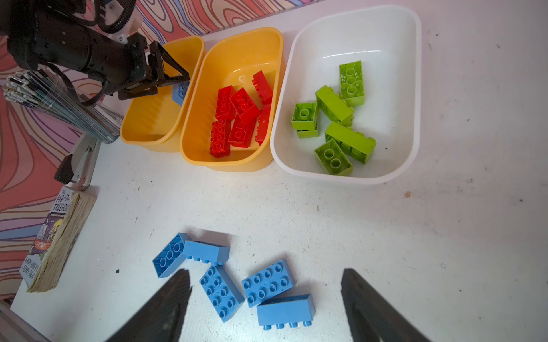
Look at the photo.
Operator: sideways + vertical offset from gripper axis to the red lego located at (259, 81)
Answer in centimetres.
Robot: Left: 0.2 cm, then up: 6.5 cm.
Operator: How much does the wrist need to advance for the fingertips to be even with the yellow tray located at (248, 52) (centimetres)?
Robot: 37.9 cm.
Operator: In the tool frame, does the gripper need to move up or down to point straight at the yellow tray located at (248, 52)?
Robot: Up.
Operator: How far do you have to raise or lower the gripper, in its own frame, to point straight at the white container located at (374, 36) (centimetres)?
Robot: Up: 12.7 cm.
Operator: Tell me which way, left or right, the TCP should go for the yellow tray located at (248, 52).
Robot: Left.
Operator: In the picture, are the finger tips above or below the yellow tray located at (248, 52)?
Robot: Below.
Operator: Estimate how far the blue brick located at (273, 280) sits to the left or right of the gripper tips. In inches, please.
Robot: Right: 0.6 in.
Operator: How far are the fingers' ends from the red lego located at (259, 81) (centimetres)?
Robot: 32.0 cm.
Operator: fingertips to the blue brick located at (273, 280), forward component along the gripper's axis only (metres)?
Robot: 0.098 m.
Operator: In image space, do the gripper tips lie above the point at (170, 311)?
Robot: Yes.
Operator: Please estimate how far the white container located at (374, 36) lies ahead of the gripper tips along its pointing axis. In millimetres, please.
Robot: 289 mm.
